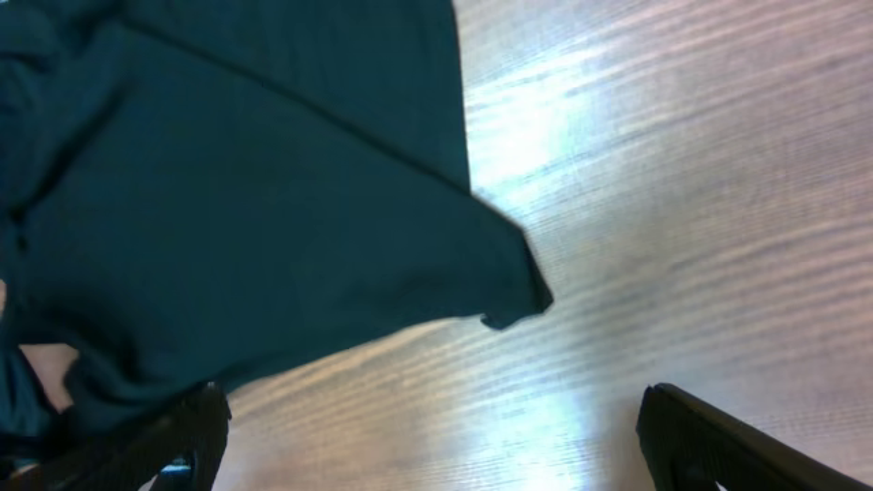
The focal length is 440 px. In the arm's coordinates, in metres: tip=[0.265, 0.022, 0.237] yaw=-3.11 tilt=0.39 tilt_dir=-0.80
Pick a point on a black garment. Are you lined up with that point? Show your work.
Black garment: pixel (247, 225)
Spot straight below the gripper: (522, 244)
Error right in the image ≈ -0.242 m
Error up in the image ≈ 0.006 m
Image right, in the arm's axes = (cos(yaw), sin(yaw)) = (cos(-3.11), sin(-3.11)) = (-1.000, -0.032)
Image up, in the arm's axes = (-sin(yaw), cos(yaw)) = (0.032, -1.000)
Move = error right × image right + error up × image up = -0.242 × (-1.000, -0.032) + 0.006 × (0.032, -1.000) = (0.242, 0.002) m
Target = tip + move = (0.265, 0.022) + (0.242, 0.002) = (0.507, 0.024) m
Distance to move = √(0.242² + 0.002²) = 0.242 m
Lined up (within 0.02 m)? 0.242 ≥ 0.02, so no
